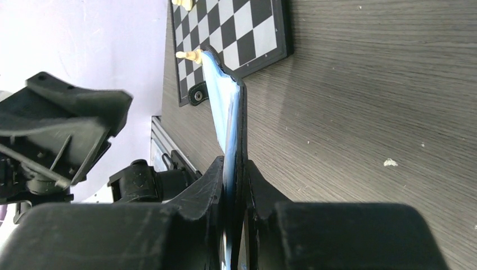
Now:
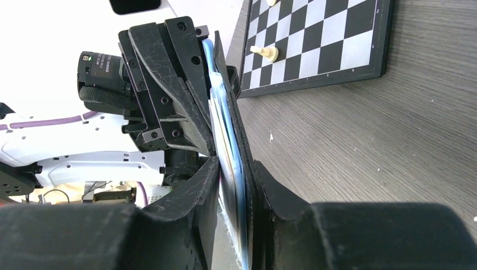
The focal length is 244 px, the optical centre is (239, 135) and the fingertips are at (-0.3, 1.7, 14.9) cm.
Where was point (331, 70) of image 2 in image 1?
[249, 59]
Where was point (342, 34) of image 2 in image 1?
[250, 24]
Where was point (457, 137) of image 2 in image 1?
[358, 96]
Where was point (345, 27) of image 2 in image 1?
[252, 17]
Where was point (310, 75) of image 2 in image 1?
[234, 69]
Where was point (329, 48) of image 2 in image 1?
[244, 40]
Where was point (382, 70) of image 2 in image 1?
[289, 49]
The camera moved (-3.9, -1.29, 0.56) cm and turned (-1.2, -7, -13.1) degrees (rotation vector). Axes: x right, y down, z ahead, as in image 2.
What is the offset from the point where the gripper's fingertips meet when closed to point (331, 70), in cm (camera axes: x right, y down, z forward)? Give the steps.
In image 1: (249, 59)
Lens distortion: small
With the camera's turn undone = (249, 59) rotated by (1.2, 7, 13.1) degrees = (297, 60)
Parallax in x = 297 - 331 = -34 px
Pixels from centre = 297 - 239 = 58 px
Depth = (focal length × move right - pixels from centre × move ahead) / parallax = (244 × (-3.9) - 58 × 0.56) / (-34) = (-951.6 - 32.48) / (-34) = -984.08 / (-34) = 28.9 cm
Right of the camera = (x - centre x) × depth / focal length = (331 - 239) × 28.9 / 244 = 10.9 cm
Down from the camera = (y - centre y) × depth / focal length = (70 - 135) × 28.9 / 244 = -7.7 cm
Offset = (right, down, depth) - fingertips = (10.9, -7.7, 28.9) - (-0.3, 1.7, 14.9) = (11.2, -9.4, 14.0) cm
Is that point where the fingertips would close? no
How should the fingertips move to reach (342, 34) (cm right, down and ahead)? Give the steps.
In image 1: (250, 24)
Lens distortion: small
With the camera's turn undone = (250, 24) rotated by (1.2, 7, 13.1) degrees = (307, 25)
Parallax in x = 307 - 342 = -35 px
Pixels from centre = 307 - 239 = 68 px
Depth = (focal length × move right - pixels from centre × move ahead) / parallax = (244 × (-3.9) - 68 × 0.56) / (-35) = (-951.6 - 38.08) / (-35) = -989.68 / (-35) = 28.3 cm
Right of the camera ≈ 12.0 cm
Down from the camera ≈ -11.9 cm
Offset = (right, down, depth) - fingertips = (12.0, -11.9, 28.3) - (-0.3, 1.7, 14.9) = (12.3, -13.6, 13.4) cm
Is that point where the fingertips would close? no
